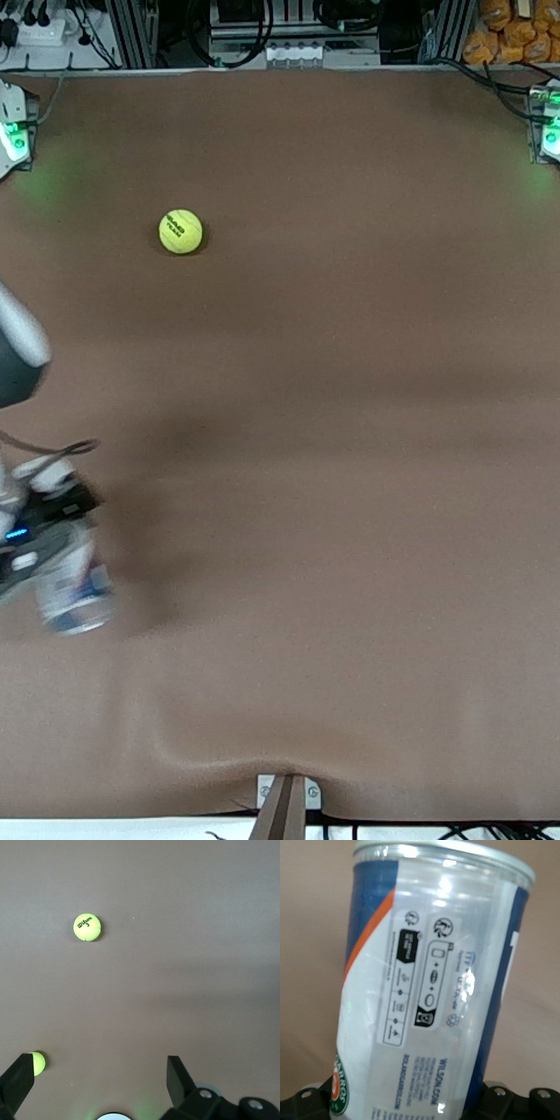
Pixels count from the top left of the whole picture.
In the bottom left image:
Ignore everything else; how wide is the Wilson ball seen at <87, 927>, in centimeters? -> Around 7.0 centimeters.
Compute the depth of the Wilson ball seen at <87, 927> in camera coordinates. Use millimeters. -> Around 552 millimeters.
